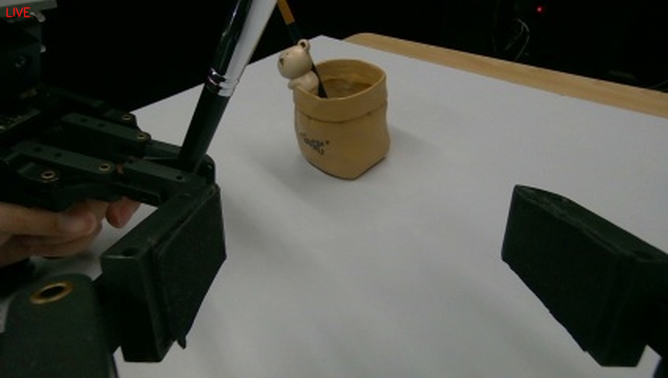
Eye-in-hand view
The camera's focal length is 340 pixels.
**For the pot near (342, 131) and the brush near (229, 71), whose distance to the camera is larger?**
the pot

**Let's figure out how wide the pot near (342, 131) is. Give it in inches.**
around 3.0 in

